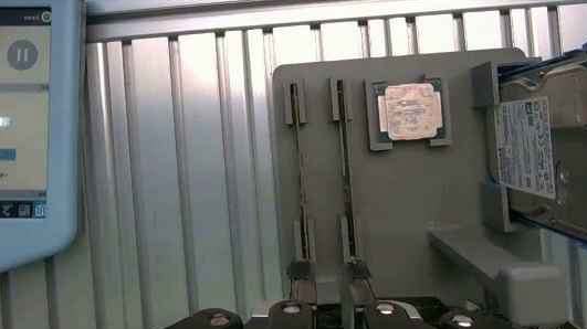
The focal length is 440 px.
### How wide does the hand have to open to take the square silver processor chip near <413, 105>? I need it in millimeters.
44 millimeters

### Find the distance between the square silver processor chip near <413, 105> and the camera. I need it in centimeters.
34.0 centimeters

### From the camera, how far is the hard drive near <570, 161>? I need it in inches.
9.4 inches

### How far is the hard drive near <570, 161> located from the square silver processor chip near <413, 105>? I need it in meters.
0.124 meters

